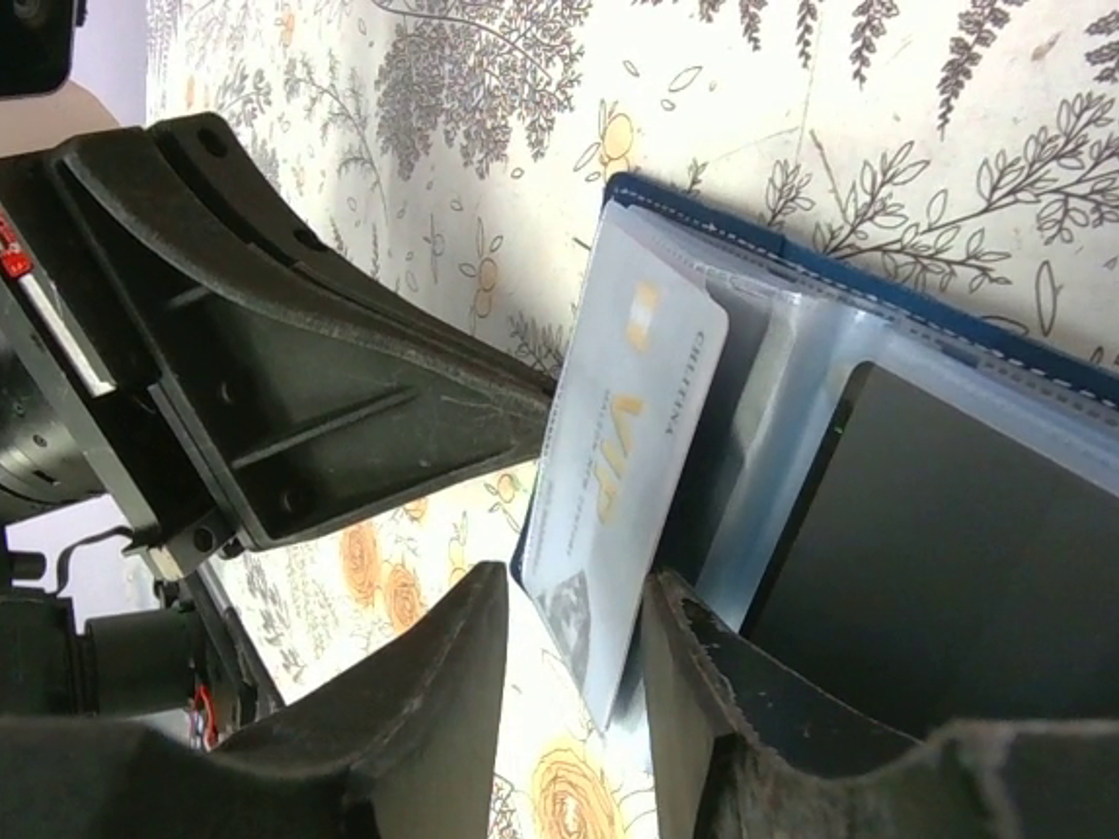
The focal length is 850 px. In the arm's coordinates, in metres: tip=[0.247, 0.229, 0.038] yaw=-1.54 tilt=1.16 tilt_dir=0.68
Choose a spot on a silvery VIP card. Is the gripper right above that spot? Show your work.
Silvery VIP card: pixel (620, 459)
Where the gripper would land: (626, 574)
Error right in the image ≈ 0.001 m
Error up in the image ≈ 0.021 m
Image right, in the arm's axes = (cos(yaw), sin(yaw)) = (cos(-1.54), sin(-1.54)) = (0.031, -1.000)
Image up, in the arm's axes = (-sin(yaw), cos(yaw)) = (1.000, 0.031)
Move = error right * image right + error up * image up = 0.001 * (0.031, -1.000) + 0.021 * (1.000, 0.031) = (0.021, 0.000) m
Goal = tip + move = (0.247, 0.229) + (0.021, 0.000) = (0.268, 0.229) m
Distance to move = sqrt(0.021^2 + 0.000^2) = 0.021 m
Lined up (within 0.02 m)? 0.021 >= 0.02, so no
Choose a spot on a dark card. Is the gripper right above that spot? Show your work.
Dark card: pixel (989, 564)
Where the gripper would land: (626, 574)
Error right in the image ≈ 0.066 m
Error up in the image ≈ 0.010 m
Image right, in the arm's axes = (cos(yaw), sin(yaw)) = (cos(-1.54), sin(-1.54)) = (0.031, -1.000)
Image up, in the arm's axes = (-sin(yaw), cos(yaw)) = (1.000, 0.031)
Move = error right * image right + error up * image up = 0.066 * (0.031, -1.000) + 0.010 * (1.000, 0.031) = (0.012, -0.066) m
Goal = tip + move = (0.247, 0.229) + (0.012, -0.066) = (0.259, 0.163) m
Distance to move = sqrt(0.012^2 + (-0.066)^2) = 0.067 m
Lined up (within 0.02 m)? 0.067 >= 0.02, so no
